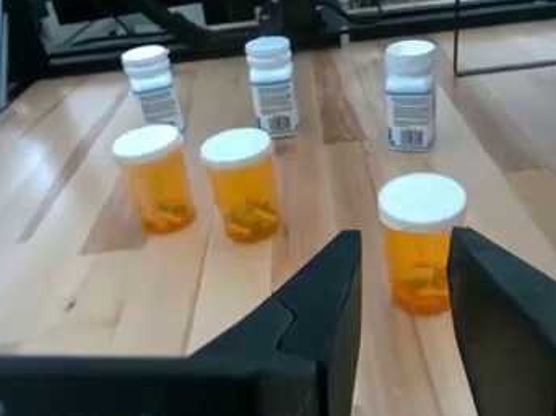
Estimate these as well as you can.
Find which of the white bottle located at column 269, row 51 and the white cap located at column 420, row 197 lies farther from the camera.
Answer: The white bottle
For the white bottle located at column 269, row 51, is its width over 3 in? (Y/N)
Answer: N
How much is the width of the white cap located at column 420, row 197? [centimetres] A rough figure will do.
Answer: 4 cm
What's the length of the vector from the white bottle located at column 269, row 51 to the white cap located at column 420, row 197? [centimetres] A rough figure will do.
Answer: 25 cm
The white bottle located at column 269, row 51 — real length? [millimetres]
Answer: 92 mm
